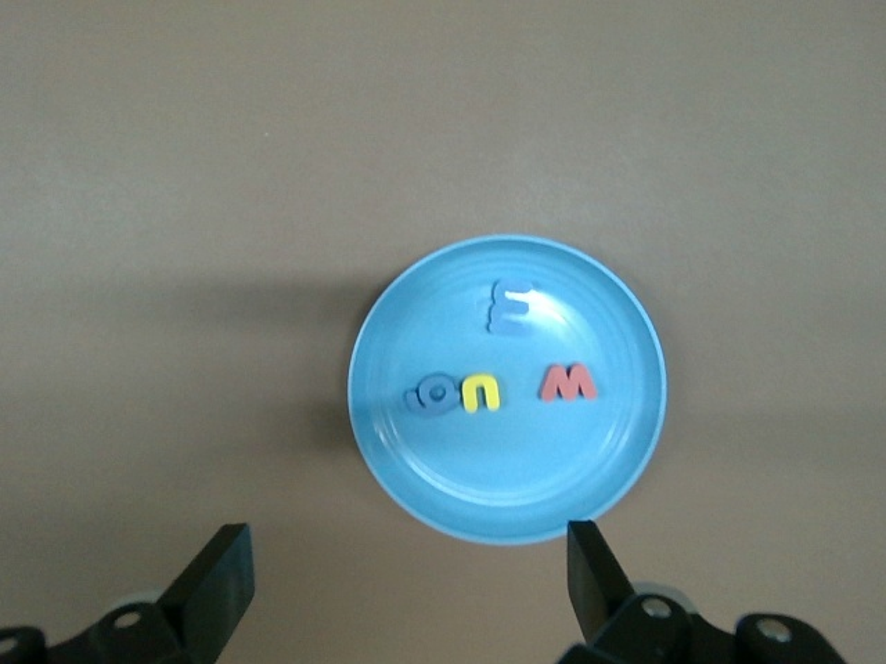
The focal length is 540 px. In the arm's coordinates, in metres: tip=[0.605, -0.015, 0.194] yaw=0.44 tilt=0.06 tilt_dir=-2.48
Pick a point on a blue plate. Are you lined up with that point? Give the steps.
Blue plate: pixel (508, 383)
Spot straight below the gripper: (443, 389)
Offset right in the picture ~ 0.043 m
Offset up in the picture ~ 0.002 m
Picture right, in the arm's axes = (cos(yaw), sin(yaw)) = (cos(0.44), sin(0.44)) = (0.905, 0.426)
Picture up, in the arm's axes = (-sin(yaw), cos(yaw)) = (-0.426, 0.905)
Move = offset right * picture right + offset up * picture up = 0.043 * (0.905, 0.426) + 0.002 * (-0.426, 0.905) = (0.038, 0.020) m
New position = tip + move = (0.605, -0.015) + (0.038, 0.020) = (0.643, 0.005) m
Distance to move = sqrt(0.038**2 + 0.020**2) = 0.043 m
Lined up (within 0.02 m)? 0.043 >= 0.02, so no
